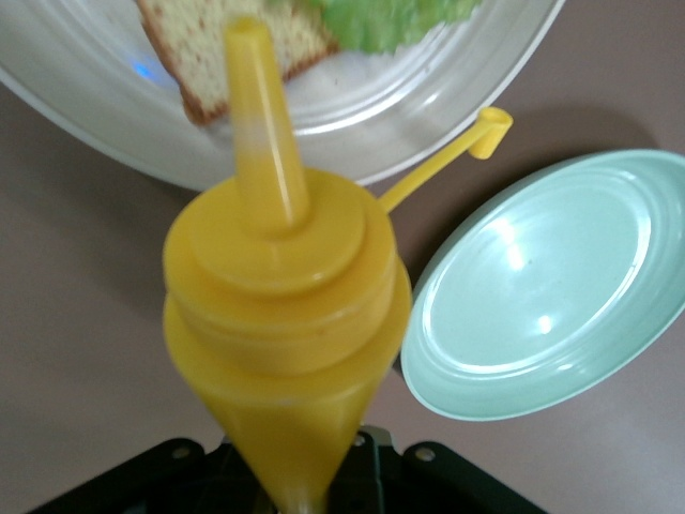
[request] Does the camera see the yellow squeeze bottle at x=280, y=322 at a greater distance than the spot at pixel x=122, y=155?
[reply] No
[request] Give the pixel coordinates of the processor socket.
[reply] Not found
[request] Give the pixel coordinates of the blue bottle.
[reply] Blue bottle not visible
